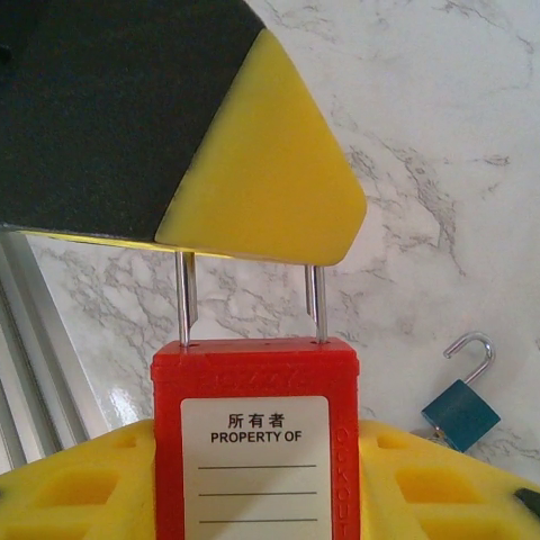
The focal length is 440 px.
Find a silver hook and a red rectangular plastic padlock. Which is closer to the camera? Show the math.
Silver hook: pixel (474, 336), depth: about 22.1 cm
Red rectangular plastic padlock: pixel (257, 415), depth: about 7.9 cm
Compare the depths: 7.9 < 22.1
Answer: red rectangular plastic padlock
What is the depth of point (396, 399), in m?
0.220
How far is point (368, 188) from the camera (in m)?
0.273
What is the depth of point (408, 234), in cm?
25.5
